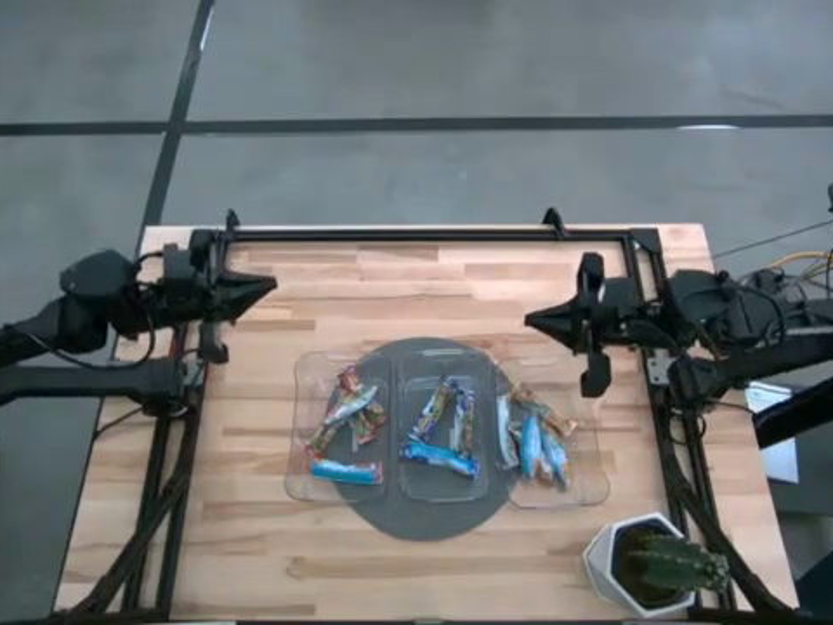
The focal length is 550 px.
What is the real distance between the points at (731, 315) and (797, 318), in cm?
8.8
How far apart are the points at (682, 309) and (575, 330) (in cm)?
12.4
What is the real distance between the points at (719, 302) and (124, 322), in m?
0.696
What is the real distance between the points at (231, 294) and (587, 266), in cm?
45.6
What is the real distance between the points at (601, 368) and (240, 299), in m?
0.456
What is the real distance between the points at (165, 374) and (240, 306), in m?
0.281
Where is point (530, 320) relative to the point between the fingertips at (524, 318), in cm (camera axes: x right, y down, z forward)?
0.5, 0.2, -0.8
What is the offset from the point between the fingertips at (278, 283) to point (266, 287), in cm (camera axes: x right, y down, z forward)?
-1.3, 0.5, -1.2
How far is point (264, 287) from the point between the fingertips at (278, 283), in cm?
2.0
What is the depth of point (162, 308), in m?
0.677
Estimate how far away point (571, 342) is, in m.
0.714
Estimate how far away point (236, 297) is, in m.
0.699
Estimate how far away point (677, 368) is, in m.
0.915
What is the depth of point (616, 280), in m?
0.645
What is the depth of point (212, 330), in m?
0.657
